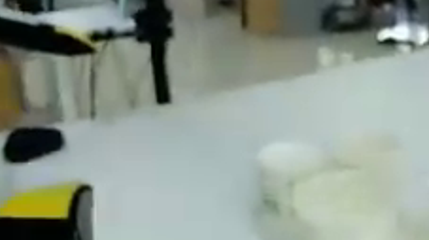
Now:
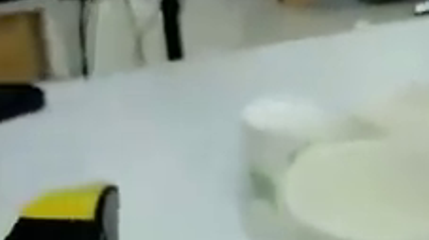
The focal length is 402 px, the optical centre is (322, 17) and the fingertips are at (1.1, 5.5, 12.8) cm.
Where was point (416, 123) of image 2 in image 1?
[383, 158]
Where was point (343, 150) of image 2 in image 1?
[326, 177]
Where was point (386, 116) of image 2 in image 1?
[358, 152]
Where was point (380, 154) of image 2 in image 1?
[357, 180]
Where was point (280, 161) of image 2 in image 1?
[279, 188]
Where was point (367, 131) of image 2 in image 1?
[344, 163]
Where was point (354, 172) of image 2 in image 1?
[339, 192]
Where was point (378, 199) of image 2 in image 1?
[355, 207]
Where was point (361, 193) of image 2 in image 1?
[344, 204]
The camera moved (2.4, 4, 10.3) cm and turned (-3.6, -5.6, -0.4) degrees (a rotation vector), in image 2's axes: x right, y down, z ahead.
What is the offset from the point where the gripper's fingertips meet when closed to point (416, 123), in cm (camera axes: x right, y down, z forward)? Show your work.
Same point in image 1: (383, 158)
Lens distortion: too large to triangulate
Depth ≈ 21.1 cm
Right of the camera ≈ 5.2 cm
Down from the camera ≈ 5.9 cm
From the fingertips = (right, down, depth) - fingertips = (5.2, 5.9, 21.1) - (1.1, 5.5, 12.8) = (4.1, 0.4, 8.3) cm
Would closing now pinch that exact spot? no
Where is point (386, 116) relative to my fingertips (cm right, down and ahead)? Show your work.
Same point in image 1: (358, 152)
Lens distortion: too large to triangulate
Depth ≈ 22.1 cm
Right of the camera ≈ 3.6 cm
Down from the camera ≈ 5.6 cm
From the fingertips = (right, down, depth) - fingertips = (3.6, 5.6, 22.1) - (1.1, 5.5, 12.8) = (2.5, 0.1, 9.3) cm
Would closing now pinch that exact spot? no
